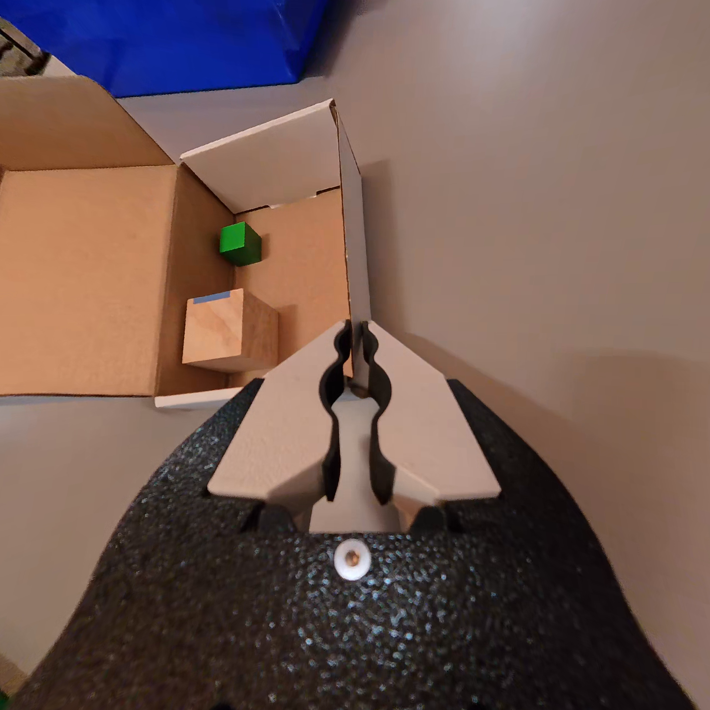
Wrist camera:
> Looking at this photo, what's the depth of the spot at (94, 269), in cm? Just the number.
16.8
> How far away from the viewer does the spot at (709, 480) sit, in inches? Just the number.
4.8
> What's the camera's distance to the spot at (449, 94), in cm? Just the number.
20.0
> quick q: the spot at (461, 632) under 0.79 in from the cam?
no
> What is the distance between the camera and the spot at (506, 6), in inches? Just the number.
7.9
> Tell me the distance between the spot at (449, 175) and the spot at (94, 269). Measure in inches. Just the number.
8.6
